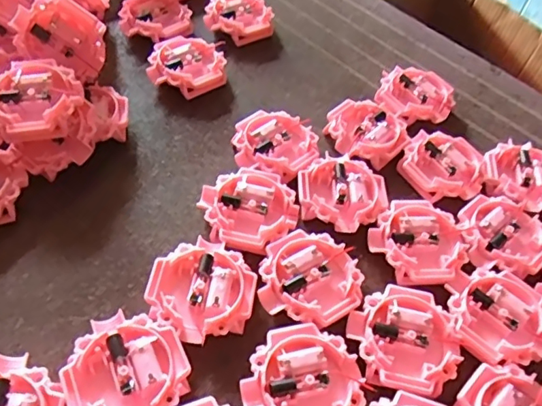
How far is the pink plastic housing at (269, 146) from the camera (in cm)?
33.0
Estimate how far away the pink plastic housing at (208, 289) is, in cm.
26.3
